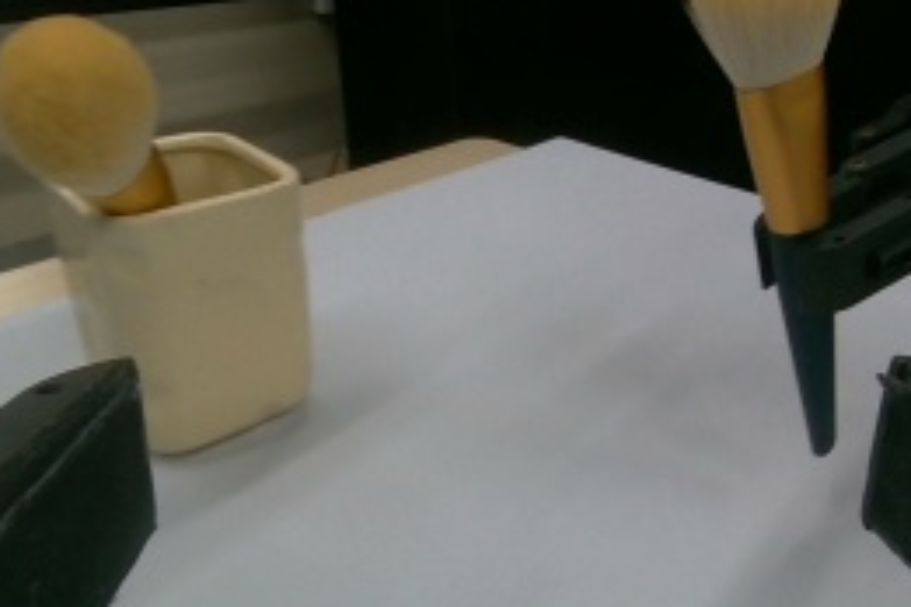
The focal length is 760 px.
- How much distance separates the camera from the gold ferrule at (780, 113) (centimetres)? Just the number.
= 19.9
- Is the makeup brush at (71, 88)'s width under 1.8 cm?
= no
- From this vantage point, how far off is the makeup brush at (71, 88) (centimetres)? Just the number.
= 20.8
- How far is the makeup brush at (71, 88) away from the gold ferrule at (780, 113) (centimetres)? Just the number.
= 19.2
